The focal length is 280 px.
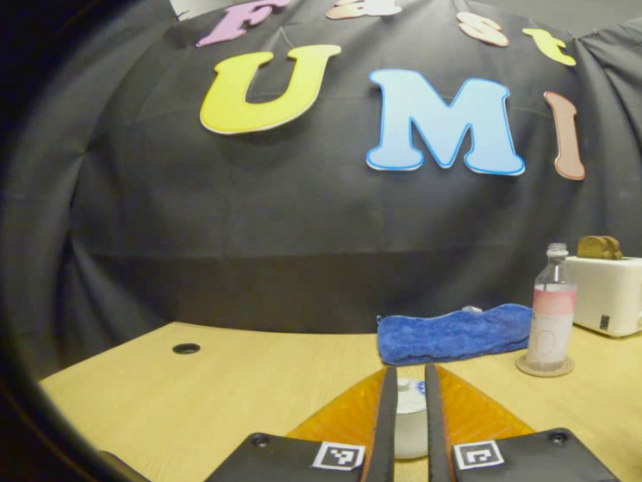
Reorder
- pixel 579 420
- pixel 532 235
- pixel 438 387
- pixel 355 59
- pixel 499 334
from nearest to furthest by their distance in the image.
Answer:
pixel 438 387 < pixel 579 420 < pixel 499 334 < pixel 532 235 < pixel 355 59

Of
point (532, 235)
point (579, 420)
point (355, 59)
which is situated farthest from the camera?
point (355, 59)

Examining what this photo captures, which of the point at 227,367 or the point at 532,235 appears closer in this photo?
the point at 227,367

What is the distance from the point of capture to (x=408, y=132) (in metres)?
0.559

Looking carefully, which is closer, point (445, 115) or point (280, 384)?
point (280, 384)

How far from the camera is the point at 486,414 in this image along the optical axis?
65 millimetres

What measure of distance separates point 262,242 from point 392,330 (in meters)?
0.328

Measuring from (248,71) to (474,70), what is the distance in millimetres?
623

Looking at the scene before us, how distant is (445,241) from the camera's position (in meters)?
0.540

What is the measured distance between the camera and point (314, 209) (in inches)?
22.32

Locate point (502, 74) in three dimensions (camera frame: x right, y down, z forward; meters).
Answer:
(0.467, -0.575, 0.534)

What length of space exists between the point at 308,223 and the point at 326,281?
0.137 meters

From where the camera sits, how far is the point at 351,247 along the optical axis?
557mm

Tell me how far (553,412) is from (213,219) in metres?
0.692

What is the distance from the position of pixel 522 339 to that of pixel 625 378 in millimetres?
213

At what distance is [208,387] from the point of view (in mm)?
322

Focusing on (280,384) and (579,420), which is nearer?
(579,420)

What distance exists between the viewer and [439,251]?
0.541m

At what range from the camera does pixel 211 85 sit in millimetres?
606

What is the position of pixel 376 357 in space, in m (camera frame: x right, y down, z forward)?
(0.084, 0.227, 0.430)

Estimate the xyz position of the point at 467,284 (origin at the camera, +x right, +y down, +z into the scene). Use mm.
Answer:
(317, 111, 533)

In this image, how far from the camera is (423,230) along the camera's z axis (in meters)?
0.545

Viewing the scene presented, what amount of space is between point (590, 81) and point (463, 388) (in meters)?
1.186
